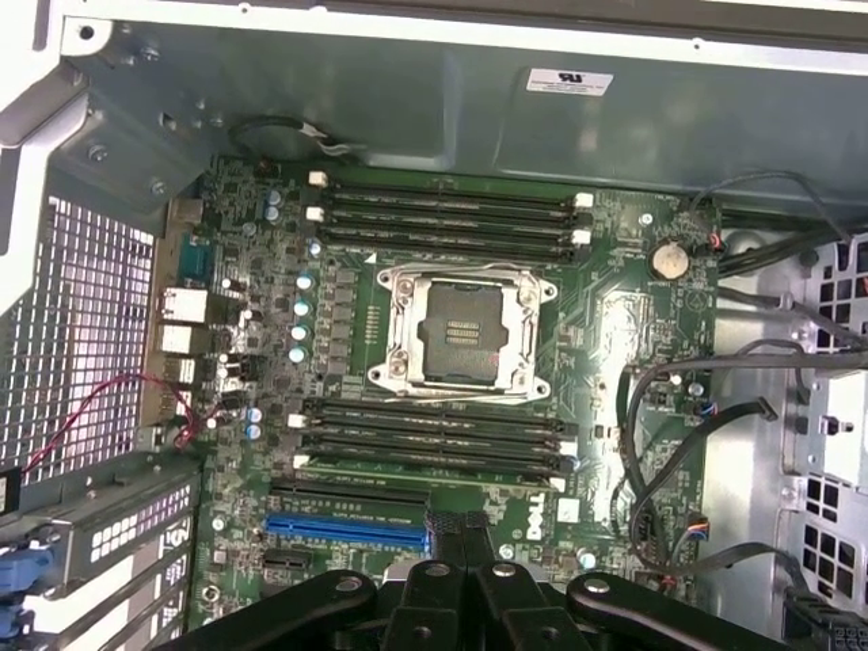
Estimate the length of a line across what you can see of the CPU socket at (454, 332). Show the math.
Physical size ~ 8.4 cm
Edge pixels: (390, 330), (537, 335)
Size in pixels = sqrt((537 - 390)**2 + (335 - 330)**2) = 147 px
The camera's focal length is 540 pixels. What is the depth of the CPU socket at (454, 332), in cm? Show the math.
Depth = focal length * physical size / size in pixels = 540 * 8.4 / 147 = 30.9 cm
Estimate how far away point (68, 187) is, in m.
0.207
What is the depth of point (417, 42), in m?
0.166
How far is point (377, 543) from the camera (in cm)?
30.2
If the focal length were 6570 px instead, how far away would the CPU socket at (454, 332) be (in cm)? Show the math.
Depth = focal length * physical size / size in pixels = 6570 * 8.4 / 147 = 375.4 cm
